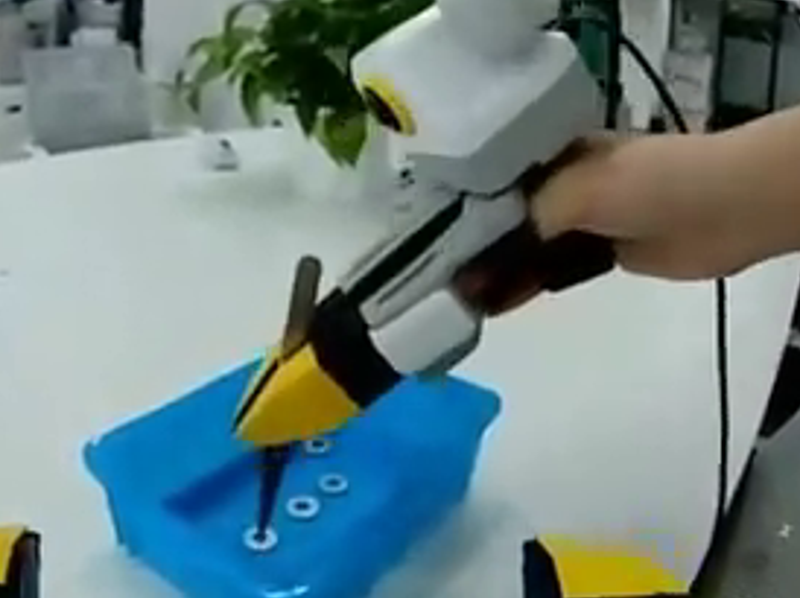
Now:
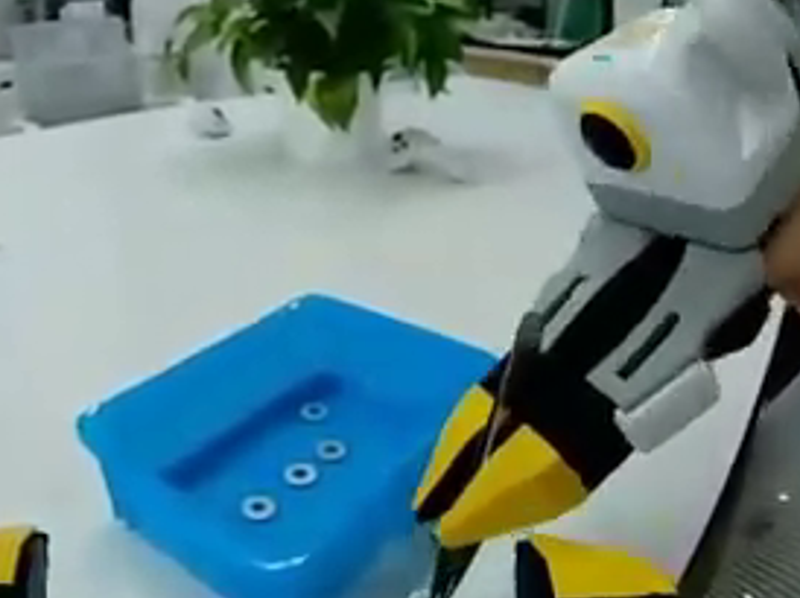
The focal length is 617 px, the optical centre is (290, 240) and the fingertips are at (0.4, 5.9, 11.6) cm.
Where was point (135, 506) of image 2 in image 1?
[138, 532]
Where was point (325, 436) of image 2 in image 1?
[328, 469]
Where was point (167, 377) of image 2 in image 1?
[173, 409]
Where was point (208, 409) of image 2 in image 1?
[214, 441]
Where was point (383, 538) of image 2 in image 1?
[385, 568]
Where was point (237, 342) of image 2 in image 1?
[242, 376]
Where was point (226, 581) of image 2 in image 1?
out of view
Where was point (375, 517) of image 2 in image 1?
[376, 549]
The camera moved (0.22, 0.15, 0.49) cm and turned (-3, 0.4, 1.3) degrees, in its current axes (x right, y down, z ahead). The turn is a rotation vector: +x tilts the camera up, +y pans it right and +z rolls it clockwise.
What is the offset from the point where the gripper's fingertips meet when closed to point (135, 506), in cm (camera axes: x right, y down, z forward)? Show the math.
Match in image 1: (138, 532)
Lens distortion: too large to triangulate
Depth by eye ≈ 23.3 cm
Right of the camera ≈ -6.4 cm
Down from the camera ≈ 11.0 cm
From the fingertips = (right, down, depth) − fingertips = (-6.4, 11.0, 23.3) − (0.4, 5.9, 11.6) = (-6.8, 5.1, 11.7) cm
Between the fingers? no
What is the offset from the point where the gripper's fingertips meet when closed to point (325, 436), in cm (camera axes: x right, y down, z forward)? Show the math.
Match in image 1: (328, 469)
Lens distortion: small
Without the rotation = (328, 469) rotated by (3, -0.4, -1.3) degrees = (328, 432)
Disparity in y = 432 − 436 = -4 px, too small to triangulate
Depth by eye ≈ 31.5 cm
Right of the camera ≈ 1.9 cm
Down from the camera ≈ 10.4 cm
From the fingertips = (right, down, depth) − fingertips = (1.9, 10.4, 31.5) − (0.4, 5.9, 11.6) = (1.5, 4.5, 19.9) cm
Between the fingers? no
